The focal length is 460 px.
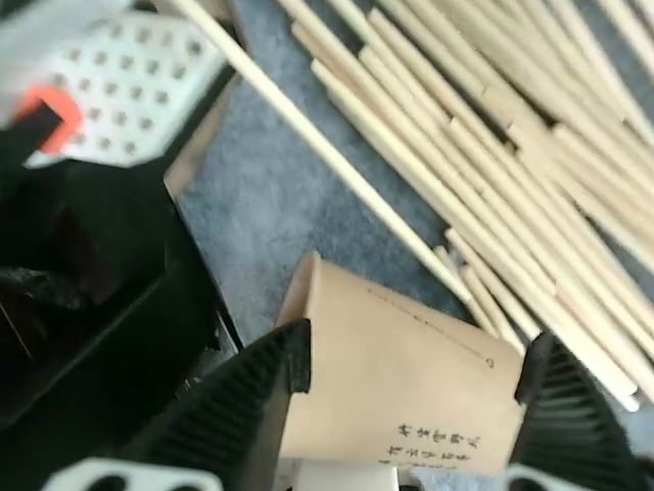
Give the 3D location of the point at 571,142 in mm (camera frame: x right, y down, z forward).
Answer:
(84, -38, 168)

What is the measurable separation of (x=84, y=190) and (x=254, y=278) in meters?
0.079

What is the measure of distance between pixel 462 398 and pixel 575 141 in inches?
3.95

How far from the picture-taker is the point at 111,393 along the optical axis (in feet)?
0.454

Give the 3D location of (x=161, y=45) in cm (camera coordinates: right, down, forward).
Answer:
(-6.2, -7.1, 16.3)

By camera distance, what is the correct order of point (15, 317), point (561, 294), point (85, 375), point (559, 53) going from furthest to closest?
1. point (15, 317)
2. point (561, 294)
3. point (559, 53)
4. point (85, 375)

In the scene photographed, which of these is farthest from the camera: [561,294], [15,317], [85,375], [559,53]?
[15,317]

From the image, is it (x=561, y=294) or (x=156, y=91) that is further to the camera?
(x=561, y=294)

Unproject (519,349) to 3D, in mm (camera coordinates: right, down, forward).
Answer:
(77, 44, 197)

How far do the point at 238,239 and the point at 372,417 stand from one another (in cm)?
9.2

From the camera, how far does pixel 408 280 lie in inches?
7.83

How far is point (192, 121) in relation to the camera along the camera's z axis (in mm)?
183

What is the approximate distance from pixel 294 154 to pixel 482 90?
0.241ft

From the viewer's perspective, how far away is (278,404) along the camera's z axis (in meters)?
0.106

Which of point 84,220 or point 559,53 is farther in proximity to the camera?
point 84,220

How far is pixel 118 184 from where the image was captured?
192 mm

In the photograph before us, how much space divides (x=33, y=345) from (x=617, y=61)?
274 mm

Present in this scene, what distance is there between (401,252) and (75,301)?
148 mm

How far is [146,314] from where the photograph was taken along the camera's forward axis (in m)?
0.162

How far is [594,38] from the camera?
164 millimetres

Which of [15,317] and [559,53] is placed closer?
[559,53]

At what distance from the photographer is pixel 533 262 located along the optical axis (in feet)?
0.602

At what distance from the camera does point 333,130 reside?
0.178 metres
